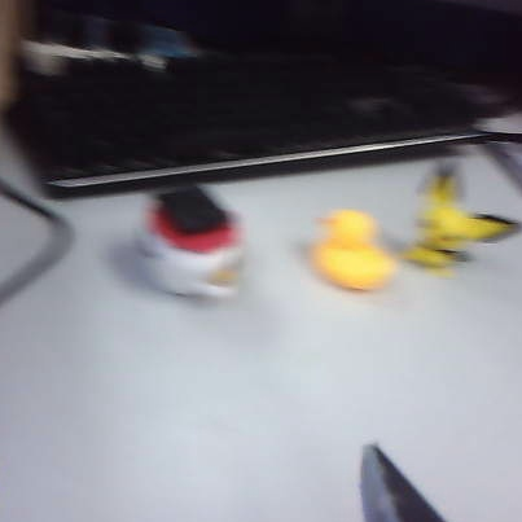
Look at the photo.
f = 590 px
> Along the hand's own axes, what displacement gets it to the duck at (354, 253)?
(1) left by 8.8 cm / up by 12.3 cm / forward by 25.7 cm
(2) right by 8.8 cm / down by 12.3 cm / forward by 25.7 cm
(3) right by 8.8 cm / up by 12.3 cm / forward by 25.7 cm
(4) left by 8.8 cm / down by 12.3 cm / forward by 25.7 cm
(2) right by 8.8 cm / down by 12.3 cm / forward by 25.7 cm
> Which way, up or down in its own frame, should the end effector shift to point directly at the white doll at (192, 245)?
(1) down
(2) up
(1) down
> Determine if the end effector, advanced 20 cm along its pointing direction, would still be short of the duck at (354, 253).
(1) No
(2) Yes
(2) Yes
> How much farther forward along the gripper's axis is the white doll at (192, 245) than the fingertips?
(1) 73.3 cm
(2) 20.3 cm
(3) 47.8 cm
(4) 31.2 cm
(2) 20.3 cm
